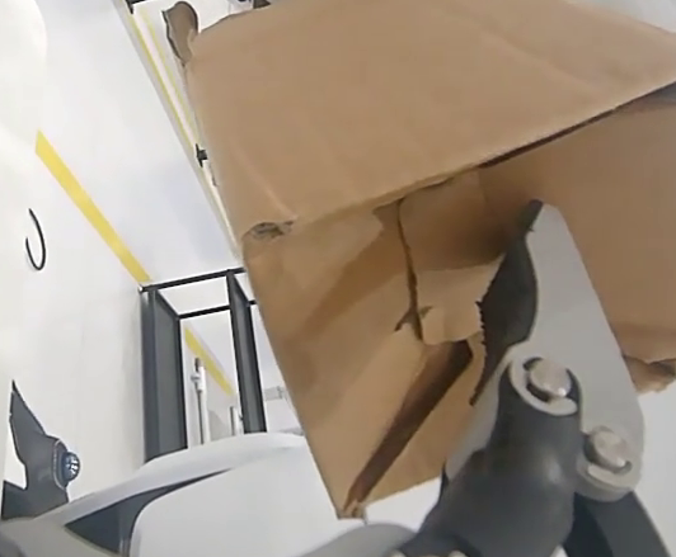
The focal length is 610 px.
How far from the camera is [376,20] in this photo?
0.13 meters

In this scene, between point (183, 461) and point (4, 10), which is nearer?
point (4, 10)

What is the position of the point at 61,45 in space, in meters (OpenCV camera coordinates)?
(-1.021, -0.865, 2.047)

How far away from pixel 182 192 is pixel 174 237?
467 millimetres

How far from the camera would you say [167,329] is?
261.8 cm

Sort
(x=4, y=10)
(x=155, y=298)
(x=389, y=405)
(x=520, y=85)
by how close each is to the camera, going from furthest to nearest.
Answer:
(x=155, y=298) → (x=4, y=10) → (x=389, y=405) → (x=520, y=85)

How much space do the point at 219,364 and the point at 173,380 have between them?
0.91 metres

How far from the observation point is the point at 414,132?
10.0 cm

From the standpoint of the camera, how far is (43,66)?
0.49 metres

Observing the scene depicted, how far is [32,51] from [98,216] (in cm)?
178.6

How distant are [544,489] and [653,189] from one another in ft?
0.22

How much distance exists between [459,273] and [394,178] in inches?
1.78

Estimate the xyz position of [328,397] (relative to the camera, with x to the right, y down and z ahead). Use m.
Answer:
(-0.002, 0.023, 0.123)

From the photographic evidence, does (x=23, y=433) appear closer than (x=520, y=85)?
No

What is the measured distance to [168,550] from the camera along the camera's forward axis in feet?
1.59

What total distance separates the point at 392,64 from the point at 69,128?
217.1 cm

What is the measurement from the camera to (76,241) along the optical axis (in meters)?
1.93

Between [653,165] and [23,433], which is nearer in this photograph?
[653,165]

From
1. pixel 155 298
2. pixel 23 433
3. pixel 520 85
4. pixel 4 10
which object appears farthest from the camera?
pixel 155 298

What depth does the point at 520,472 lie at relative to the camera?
7.9cm

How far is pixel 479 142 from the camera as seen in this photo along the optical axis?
9.7 cm

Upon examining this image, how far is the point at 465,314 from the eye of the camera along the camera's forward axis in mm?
142

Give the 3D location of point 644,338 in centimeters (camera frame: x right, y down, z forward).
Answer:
(6.3, 1.2, 14.3)
